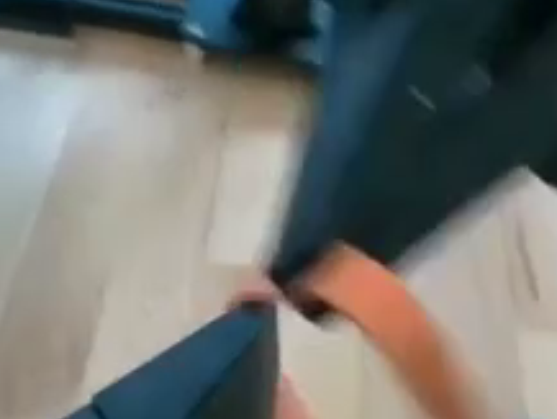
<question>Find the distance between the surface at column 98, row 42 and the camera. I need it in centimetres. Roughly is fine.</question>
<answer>60 cm.</answer>
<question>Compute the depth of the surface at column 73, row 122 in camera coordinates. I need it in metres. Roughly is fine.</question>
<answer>0.54 m.</answer>
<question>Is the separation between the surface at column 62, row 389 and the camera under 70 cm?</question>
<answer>Yep.</answer>
